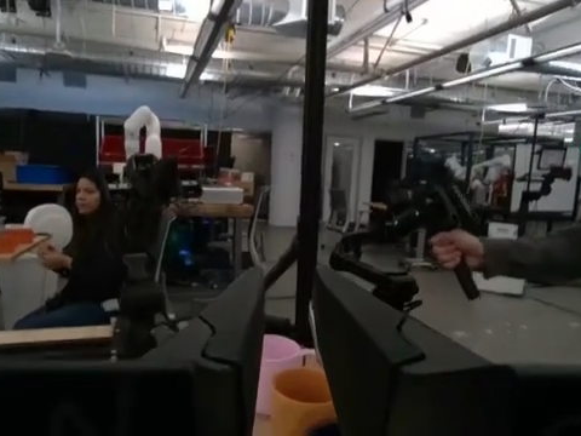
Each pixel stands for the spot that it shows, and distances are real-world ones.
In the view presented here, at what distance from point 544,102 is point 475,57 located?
4.550ft

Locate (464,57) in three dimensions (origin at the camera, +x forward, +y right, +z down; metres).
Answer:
(4.714, 2.002, -1.861)

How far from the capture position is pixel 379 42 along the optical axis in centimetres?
468.2

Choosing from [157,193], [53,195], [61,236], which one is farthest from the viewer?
[53,195]

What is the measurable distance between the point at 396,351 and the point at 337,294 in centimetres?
2.6

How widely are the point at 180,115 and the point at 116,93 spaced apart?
800mm

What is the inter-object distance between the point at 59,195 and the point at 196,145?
1554 mm

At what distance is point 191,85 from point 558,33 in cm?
392.4

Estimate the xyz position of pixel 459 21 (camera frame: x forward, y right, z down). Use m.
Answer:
(4.075, 1.685, -1.976)

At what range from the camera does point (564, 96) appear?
527.7 centimetres

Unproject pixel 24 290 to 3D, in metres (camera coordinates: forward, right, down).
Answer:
(2.677, -1.931, 0.524)

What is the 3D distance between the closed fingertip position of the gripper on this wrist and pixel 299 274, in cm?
79.5

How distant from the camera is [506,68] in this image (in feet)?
14.056

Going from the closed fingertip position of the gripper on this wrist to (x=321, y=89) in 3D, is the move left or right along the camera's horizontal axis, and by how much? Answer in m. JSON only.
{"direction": "right", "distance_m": 0.062}

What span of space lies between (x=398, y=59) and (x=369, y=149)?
1.196 metres

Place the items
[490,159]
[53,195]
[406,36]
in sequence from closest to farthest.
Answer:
1. [53,195]
2. [406,36]
3. [490,159]

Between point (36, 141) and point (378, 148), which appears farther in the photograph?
point (378, 148)

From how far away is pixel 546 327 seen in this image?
141.85 inches

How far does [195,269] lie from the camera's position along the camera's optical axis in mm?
3020

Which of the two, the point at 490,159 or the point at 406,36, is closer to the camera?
the point at 406,36

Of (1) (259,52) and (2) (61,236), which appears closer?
(2) (61,236)

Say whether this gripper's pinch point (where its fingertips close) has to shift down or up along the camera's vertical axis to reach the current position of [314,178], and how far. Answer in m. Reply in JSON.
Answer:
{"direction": "up", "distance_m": 0.105}

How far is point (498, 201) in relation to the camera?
451.8 cm

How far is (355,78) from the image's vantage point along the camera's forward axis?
5370mm

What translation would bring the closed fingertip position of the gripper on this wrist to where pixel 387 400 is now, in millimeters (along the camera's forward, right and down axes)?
(-46, 14, 9)

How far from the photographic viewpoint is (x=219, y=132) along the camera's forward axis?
15.576ft

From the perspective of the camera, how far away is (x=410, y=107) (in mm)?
5655
